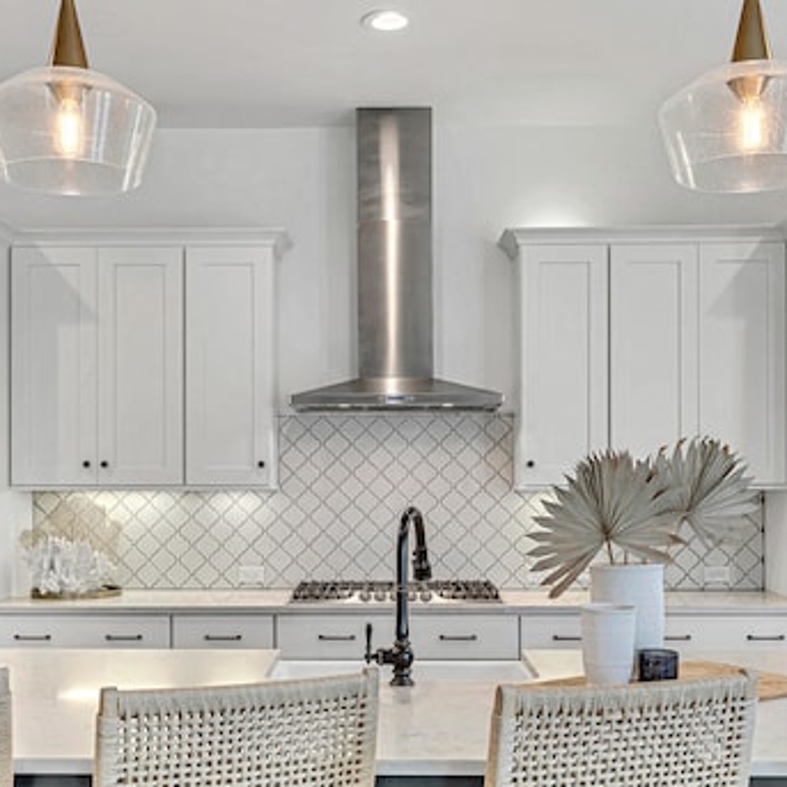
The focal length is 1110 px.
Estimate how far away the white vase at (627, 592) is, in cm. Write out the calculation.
Edges: (636, 563), (636, 650)
Physical size ≈ 18.7 cm
Apparent size = 650 - 563 = 87 px
Distance = focal length * physical size / apparent size = 1110 * 18.7 / 87 = 238.6 cm
